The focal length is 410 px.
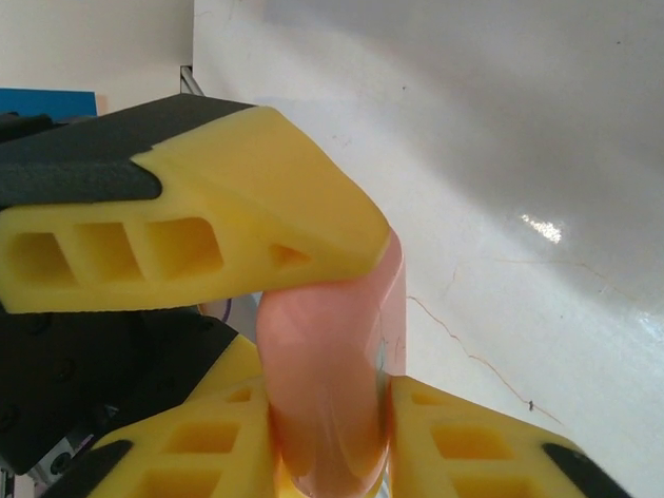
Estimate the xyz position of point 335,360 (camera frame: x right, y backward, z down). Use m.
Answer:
(0.001, -0.067, 0.018)

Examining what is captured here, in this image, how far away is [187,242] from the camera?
66 mm

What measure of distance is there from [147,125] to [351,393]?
0.192 ft

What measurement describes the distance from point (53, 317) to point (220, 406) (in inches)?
2.16

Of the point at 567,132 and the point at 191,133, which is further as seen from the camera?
the point at 567,132

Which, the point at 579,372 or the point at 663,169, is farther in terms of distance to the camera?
the point at 579,372

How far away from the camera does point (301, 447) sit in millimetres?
75

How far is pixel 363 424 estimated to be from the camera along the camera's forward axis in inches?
2.95

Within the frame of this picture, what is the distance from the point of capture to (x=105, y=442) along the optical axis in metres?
0.063

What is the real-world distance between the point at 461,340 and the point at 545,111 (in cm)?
11.1

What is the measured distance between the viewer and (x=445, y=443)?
0.069 meters

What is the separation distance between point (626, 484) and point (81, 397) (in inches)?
7.11

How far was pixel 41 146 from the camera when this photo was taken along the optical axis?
6.5 centimetres

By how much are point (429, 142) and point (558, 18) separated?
0.244 ft

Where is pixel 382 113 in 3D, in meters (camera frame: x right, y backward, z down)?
(0.028, -0.233, -0.077)

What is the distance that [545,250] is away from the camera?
0.524ft

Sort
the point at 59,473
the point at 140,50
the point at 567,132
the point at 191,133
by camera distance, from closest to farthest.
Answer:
1. the point at 191,133
2. the point at 59,473
3. the point at 567,132
4. the point at 140,50

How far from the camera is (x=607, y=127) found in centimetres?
13.4

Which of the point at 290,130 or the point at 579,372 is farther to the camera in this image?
the point at 579,372

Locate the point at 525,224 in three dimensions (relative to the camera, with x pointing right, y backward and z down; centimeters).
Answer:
(7.8, -16.6, -1.0)

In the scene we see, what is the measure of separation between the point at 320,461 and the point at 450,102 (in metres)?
0.165

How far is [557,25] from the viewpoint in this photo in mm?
143

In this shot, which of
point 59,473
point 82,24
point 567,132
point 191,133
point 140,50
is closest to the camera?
point 191,133
